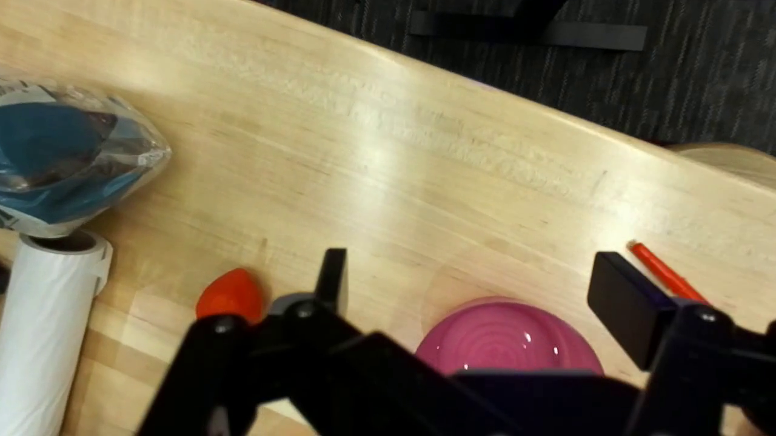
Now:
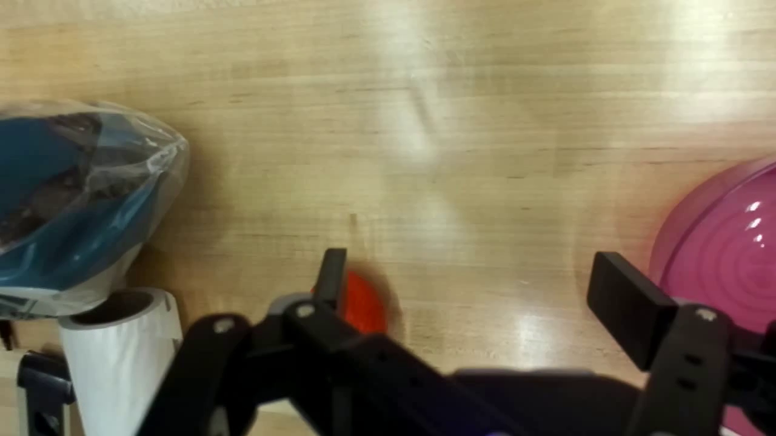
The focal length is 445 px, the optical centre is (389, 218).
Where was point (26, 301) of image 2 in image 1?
[11, 218]
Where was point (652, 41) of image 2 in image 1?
[472, 209]
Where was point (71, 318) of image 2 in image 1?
[31, 238]
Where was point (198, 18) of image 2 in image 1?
[212, 73]
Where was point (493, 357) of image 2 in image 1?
hidden
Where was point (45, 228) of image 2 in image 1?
[58, 182]
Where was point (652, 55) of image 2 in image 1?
[470, 217]
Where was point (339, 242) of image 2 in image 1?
[248, 253]
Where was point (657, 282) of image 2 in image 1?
[431, 348]
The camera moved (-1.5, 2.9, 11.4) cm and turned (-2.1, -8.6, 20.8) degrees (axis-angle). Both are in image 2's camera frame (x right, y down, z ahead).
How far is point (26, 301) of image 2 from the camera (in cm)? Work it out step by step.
Same point in image 1: (11, 218)
Lens distortion: small
With the camera's turn undone = (11, 218) rotated by (2.1, 8.6, -20.8) degrees = (132, 312)
Disparity in x = 132 - 26 = 106 px
Pixels from centre = 132 - 389 = -257 px
Depth = (focal length * move right - pixels from centre * move ahead) / disparity = (445 * (-1.5) - (-257) * 11.4) / 106 = (-667.5 - (-2929.8)) / 106 = 2262.3 / 106 = 21.3 cm
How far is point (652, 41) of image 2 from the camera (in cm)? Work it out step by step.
Same point in image 1: (472, 209)
Lens distortion: small
With the camera's turn undone = (472, 209) rotated by (2.1, 8.6, -20.8) degrees = (530, 150)
Disparity in x = 530 - 652 = -122 px
Pixels from centre = 530 - 389 = 141 px
Depth = (focal length * move right - pixels from centre * move ahead) / disparity = (445 * (-1.5) - 141 * 11.4) / (-122) = (-667.5 - 1607.4) / (-122) = -2274.9 / (-122) = 18.6 cm
